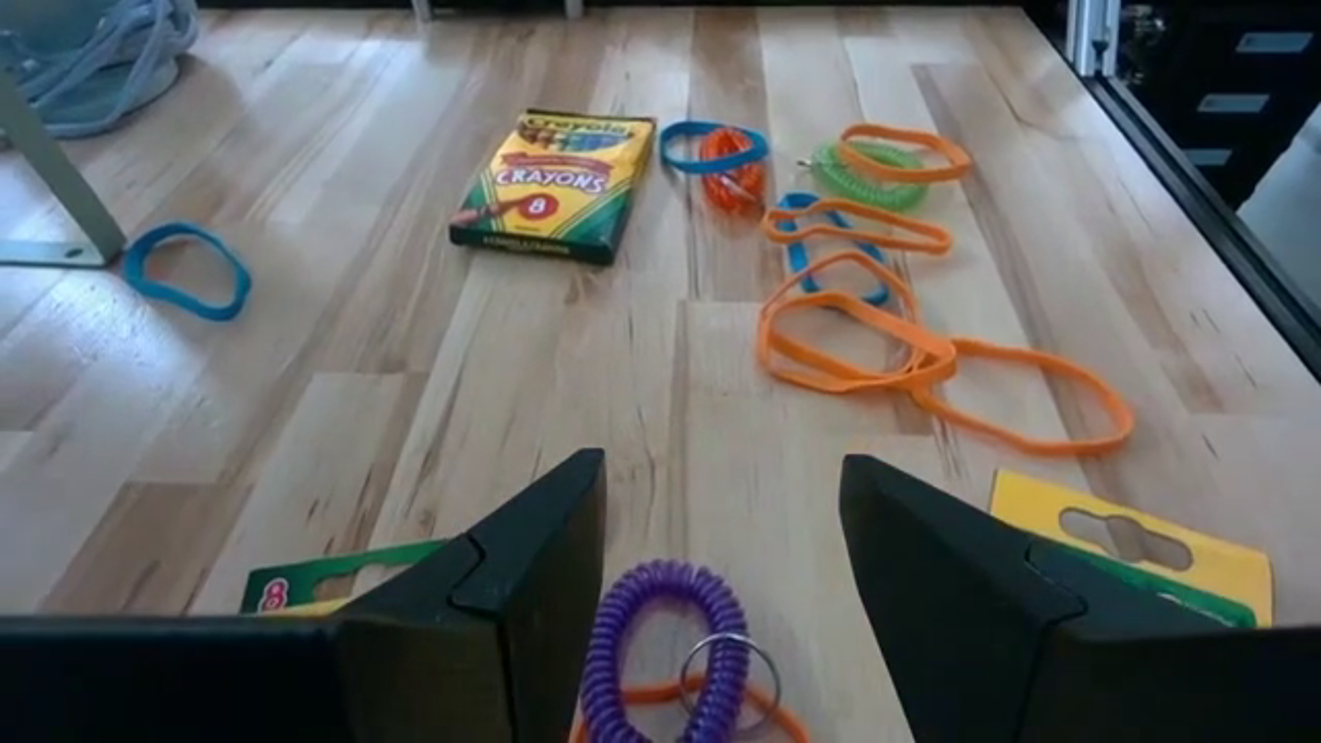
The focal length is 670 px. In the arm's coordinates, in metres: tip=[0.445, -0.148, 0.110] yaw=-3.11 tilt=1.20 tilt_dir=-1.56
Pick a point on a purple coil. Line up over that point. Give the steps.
Purple coil: at (663, 578)
Where the gripper would land: (694, 689)
Gap right in the image ≈ -0.007 m
Gap up in the image ≈ 0.031 m
Image right, in the arm's axes = (cos(yaw), sin(yaw)) = (cos(-3.11), sin(-3.11)) = (-1.000, -0.032)
Image up, in the arm's axes = (-sin(yaw), cos(yaw)) = (0.032, -1.000)
Move = gap right × image right + gap up × image up = -0.007 × (-1.000, -0.032) + 0.031 × (0.032, -1.000) = (0.008, -0.031) m
New position = tip + move = (0.445, -0.148) + (0.008, -0.031) = (0.453, -0.179) m
Length of the move = √(0.008² + (-0.031)²) = 0.032 m
Already lined up (within 0.02 m)? 0.032 ≥ 0.02, so no
